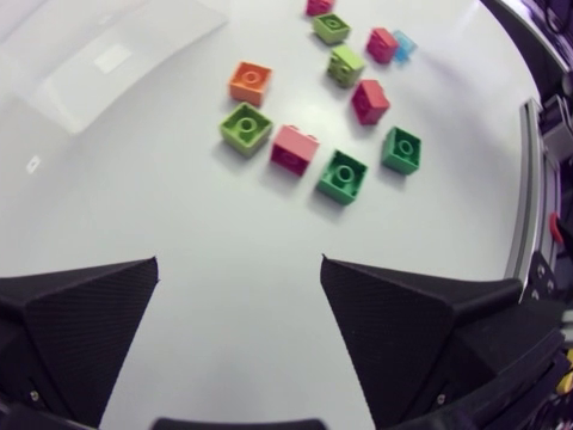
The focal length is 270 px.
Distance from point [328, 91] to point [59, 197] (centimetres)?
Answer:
About 28.4 cm, straight-line.
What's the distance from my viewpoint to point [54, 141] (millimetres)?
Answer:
The camera is 195 mm from point [54, 141].
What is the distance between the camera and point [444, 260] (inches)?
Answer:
Point [444, 260] sits about 8.9 in away.
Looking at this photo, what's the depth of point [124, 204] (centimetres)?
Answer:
It's about 19.6 cm away.
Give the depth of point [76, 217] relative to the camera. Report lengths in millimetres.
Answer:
The depth is 186 mm.
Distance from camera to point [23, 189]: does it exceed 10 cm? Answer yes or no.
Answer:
yes
